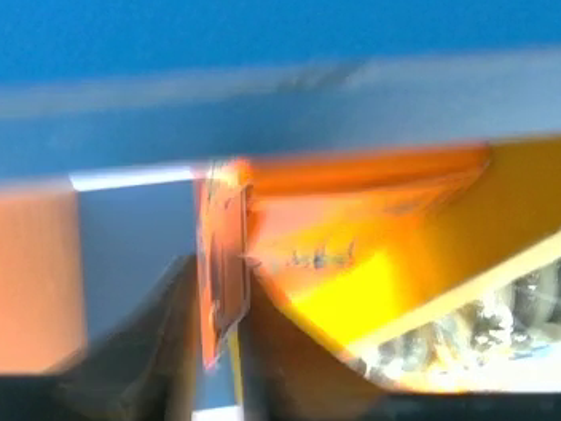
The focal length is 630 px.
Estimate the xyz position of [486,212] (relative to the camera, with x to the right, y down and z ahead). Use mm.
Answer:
(36, 0, 114)

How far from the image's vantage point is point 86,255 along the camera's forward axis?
0.522m

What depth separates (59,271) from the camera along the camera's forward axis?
431 millimetres

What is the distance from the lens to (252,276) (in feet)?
0.414

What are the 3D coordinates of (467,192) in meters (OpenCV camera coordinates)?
(0.034, -0.003, 0.120)

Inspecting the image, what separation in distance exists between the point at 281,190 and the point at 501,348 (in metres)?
0.191

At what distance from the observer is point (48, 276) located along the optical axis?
0.395 meters

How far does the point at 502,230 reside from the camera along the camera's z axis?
10.9 cm

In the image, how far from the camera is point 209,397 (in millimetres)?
505

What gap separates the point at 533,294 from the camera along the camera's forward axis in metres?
0.258

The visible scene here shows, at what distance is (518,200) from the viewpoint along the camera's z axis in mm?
104

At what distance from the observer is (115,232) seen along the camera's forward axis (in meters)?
0.533

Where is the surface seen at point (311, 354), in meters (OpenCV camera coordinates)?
(0.004, 0.020, 0.087)
